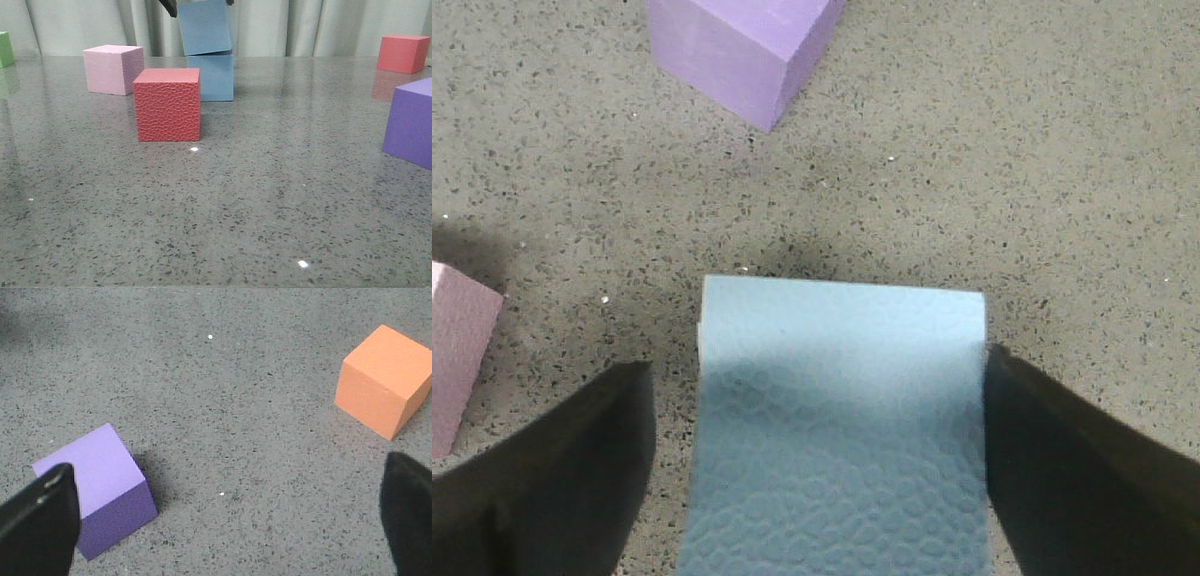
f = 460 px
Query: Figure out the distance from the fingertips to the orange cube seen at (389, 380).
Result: 28.3 centimeters.
